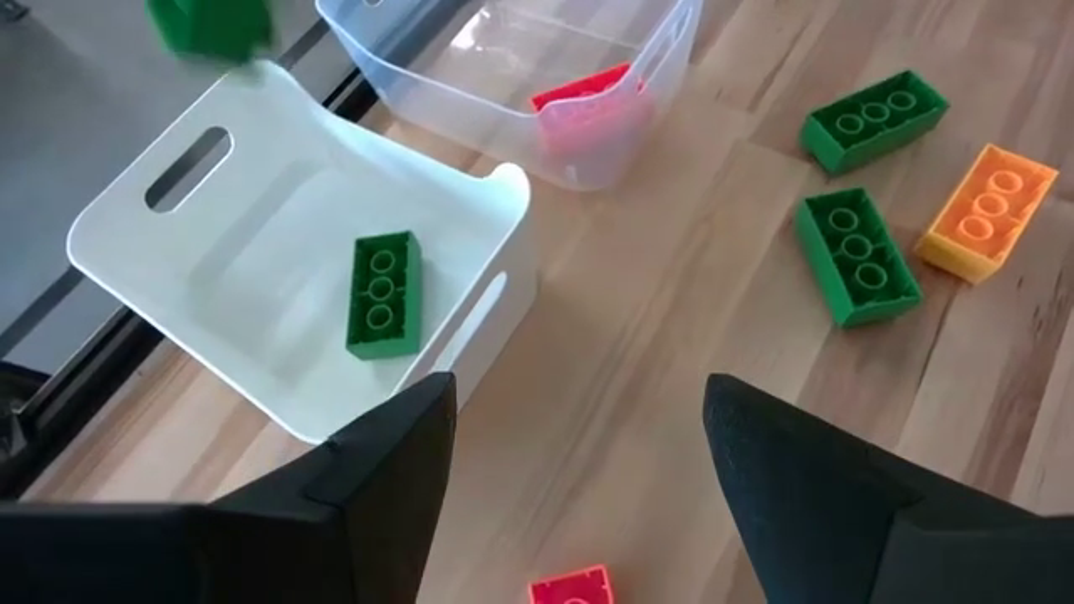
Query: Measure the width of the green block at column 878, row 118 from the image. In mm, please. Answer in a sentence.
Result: The real-world width of the green block at column 878, row 118 is close to 36 millimetres.
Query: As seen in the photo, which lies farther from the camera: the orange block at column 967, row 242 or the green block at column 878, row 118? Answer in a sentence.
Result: Between the orange block at column 967, row 242 and the green block at column 878, row 118, the more distant from the lens is the green block.
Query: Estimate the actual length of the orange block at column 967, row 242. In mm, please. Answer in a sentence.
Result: The longest side of the orange block at column 967, row 242 is approximately 67 millimetres.
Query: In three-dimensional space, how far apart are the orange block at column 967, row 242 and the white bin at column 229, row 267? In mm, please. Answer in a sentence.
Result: Measured in 3D, the distance from the orange block at column 967, row 242 to the white bin at column 229, row 267 is 398 millimetres.
